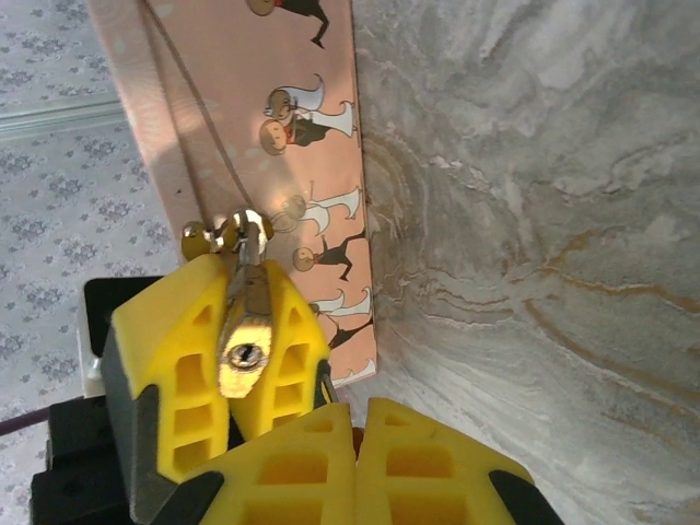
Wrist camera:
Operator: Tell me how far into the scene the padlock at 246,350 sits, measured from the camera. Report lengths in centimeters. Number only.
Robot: 12
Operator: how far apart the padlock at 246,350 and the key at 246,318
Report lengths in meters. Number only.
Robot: 0.01
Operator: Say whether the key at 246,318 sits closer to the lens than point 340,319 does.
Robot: yep
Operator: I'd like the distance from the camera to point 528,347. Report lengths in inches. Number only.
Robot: 4
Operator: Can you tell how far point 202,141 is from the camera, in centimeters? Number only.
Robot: 15
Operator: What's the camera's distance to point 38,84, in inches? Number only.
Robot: 26
